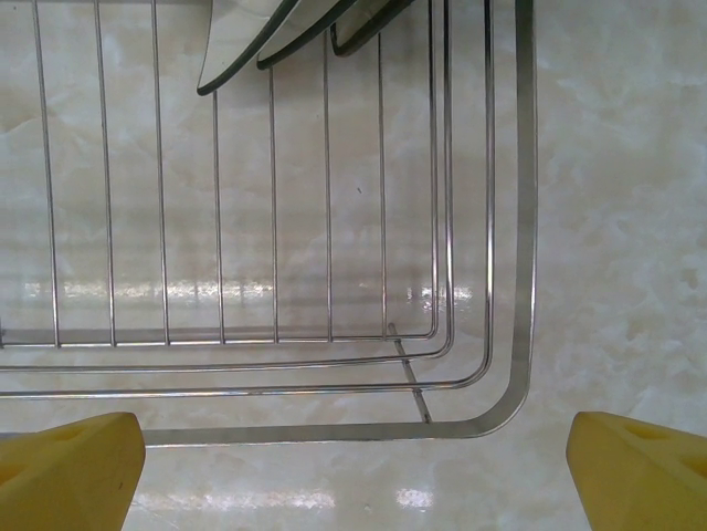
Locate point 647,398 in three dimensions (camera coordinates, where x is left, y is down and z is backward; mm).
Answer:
(-189, 82, -276)

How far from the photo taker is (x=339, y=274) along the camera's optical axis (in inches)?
10.40

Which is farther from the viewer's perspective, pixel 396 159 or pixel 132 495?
pixel 396 159

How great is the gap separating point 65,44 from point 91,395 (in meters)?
0.207

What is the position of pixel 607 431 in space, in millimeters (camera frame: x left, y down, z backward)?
(-48, 31, -82)

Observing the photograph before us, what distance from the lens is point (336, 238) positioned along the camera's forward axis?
263 millimetres

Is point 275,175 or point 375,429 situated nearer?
point 375,429

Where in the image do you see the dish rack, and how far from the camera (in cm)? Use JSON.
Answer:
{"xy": [519, 221], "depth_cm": 16.1}

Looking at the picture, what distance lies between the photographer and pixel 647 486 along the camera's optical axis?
0.233 ft

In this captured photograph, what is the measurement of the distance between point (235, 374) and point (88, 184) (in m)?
0.143

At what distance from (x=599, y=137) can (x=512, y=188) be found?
0.208 ft

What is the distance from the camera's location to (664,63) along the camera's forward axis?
0.870 ft

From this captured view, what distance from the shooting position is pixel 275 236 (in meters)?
0.261

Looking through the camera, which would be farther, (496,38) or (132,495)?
(496,38)

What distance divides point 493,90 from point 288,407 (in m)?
0.230

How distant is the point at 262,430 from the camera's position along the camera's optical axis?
0.525 feet

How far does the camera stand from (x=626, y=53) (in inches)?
10.39

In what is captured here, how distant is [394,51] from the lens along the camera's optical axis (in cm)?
25.8
